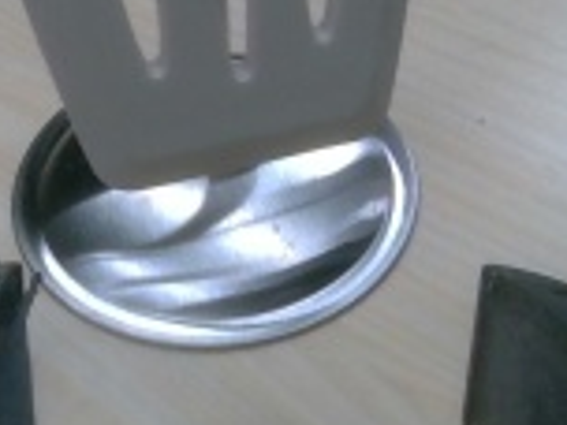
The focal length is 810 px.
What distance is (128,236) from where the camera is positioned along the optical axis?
0.28 meters

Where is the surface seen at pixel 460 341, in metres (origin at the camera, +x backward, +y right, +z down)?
(-0.264, 0.055, 0.041)

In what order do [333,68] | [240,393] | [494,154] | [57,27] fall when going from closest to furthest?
[57,27] → [333,68] → [240,393] → [494,154]

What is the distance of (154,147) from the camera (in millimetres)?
149

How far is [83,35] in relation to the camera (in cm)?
13.5

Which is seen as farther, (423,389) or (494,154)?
(494,154)

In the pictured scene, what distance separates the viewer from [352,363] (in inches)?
10.09

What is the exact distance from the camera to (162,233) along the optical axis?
0.28 m

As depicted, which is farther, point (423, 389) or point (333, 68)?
point (423, 389)

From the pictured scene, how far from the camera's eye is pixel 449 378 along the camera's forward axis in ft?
0.83

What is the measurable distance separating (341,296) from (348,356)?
2.1cm

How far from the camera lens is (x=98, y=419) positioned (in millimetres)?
239

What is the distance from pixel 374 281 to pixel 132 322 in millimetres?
81

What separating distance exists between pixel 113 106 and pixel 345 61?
0.143 feet

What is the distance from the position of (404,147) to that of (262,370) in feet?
0.35

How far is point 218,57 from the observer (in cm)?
14.6

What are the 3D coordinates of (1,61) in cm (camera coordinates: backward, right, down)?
(-35.1, -12.5, -6.7)

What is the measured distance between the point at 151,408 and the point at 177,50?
5.30 inches

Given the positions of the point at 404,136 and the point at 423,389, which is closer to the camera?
the point at 423,389

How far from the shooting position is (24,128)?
322 millimetres

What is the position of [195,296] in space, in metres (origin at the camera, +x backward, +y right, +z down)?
(-0.265, -0.029, 0.028)

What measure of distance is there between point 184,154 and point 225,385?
0.382 ft

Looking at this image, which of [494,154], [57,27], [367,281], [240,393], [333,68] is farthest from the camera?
[494,154]
